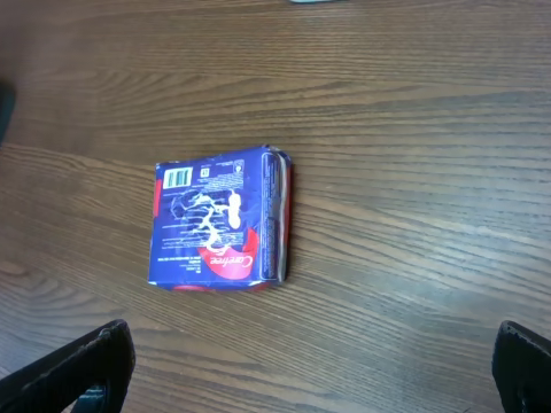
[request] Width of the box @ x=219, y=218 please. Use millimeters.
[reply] 129 mm.
